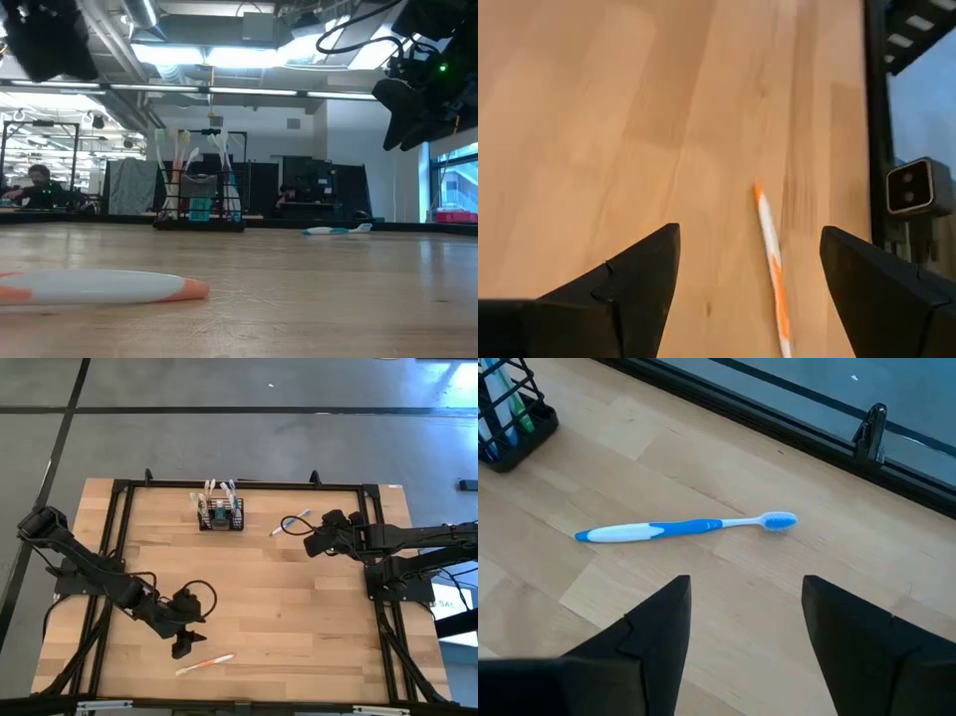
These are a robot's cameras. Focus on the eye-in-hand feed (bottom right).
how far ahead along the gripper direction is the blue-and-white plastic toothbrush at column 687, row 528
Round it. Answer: 15 cm.
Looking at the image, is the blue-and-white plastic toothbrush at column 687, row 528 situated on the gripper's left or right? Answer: Left.
